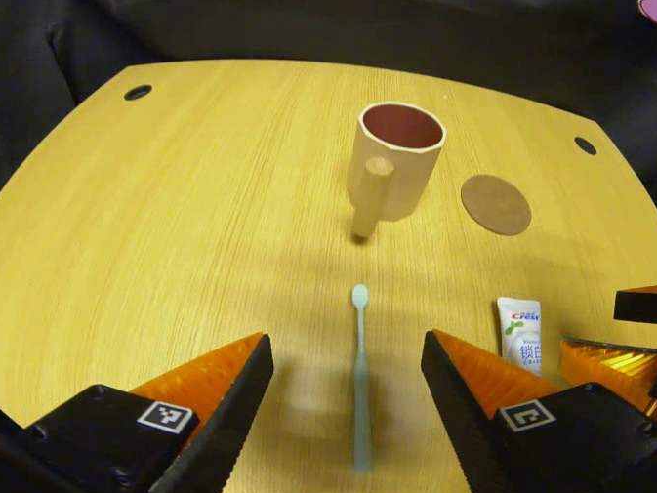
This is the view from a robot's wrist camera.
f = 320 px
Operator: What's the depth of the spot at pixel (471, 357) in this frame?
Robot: Relative to the camera, the spot at pixel (471, 357) sits at a depth of 11.6 cm.
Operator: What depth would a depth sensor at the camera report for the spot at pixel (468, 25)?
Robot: In camera coordinates, the spot at pixel (468, 25) has a depth of 36.5 cm.
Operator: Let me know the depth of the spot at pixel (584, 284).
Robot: The spot at pixel (584, 284) lies at roughly 22.5 cm from the camera.
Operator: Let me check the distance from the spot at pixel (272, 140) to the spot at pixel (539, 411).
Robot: The distance from the spot at pixel (272, 140) to the spot at pixel (539, 411) is 33.1 cm.
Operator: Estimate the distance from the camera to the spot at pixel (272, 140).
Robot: Seen from the camera, the spot at pixel (272, 140) lies at a depth of 31.1 cm.
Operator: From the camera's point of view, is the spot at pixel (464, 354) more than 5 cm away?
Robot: yes
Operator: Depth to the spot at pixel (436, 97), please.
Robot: Along the camera's viewing axis, the spot at pixel (436, 97) is 38.9 cm out.
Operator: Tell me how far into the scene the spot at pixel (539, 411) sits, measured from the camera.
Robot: Seen from the camera, the spot at pixel (539, 411) lies at a depth of 6.5 cm.
